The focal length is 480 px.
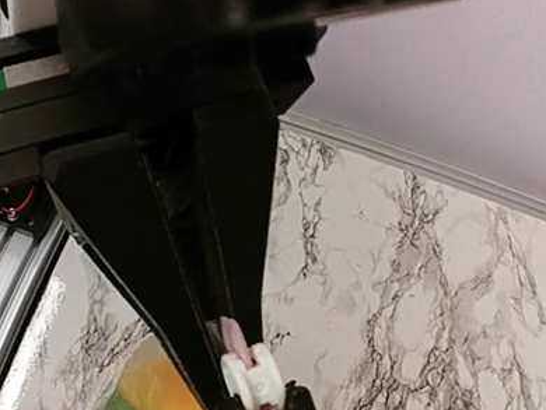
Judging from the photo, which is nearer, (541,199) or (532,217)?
(532,217)

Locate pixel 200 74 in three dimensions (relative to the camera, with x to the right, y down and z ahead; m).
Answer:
(-0.015, -0.028, 0.099)

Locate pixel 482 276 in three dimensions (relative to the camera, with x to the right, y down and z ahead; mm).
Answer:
(249, 87, 536)

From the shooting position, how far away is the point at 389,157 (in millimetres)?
623

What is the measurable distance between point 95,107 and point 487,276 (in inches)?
21.48

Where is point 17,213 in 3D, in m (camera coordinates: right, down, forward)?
(-0.241, 0.011, 0.414)

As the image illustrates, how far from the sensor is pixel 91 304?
1.330 feet

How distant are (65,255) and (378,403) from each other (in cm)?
32.5

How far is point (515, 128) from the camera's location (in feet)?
1.965

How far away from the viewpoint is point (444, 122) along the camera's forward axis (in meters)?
0.615

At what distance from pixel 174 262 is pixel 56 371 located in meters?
0.335

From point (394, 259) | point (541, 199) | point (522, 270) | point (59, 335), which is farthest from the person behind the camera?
point (541, 199)

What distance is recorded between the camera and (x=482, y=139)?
624 millimetres

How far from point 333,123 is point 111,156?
57.0 cm

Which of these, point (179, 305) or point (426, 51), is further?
point (426, 51)

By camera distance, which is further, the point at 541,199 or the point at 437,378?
the point at 541,199

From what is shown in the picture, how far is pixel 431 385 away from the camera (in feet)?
1.463

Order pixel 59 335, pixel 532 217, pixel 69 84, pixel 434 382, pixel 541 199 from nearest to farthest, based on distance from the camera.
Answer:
pixel 69 84, pixel 59 335, pixel 434 382, pixel 532 217, pixel 541 199

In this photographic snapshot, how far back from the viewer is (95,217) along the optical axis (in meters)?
0.092

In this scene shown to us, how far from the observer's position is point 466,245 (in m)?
0.555

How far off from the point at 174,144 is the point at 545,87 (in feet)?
1.922

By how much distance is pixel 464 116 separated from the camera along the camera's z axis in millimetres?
602

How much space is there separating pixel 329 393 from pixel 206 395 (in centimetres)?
34.0
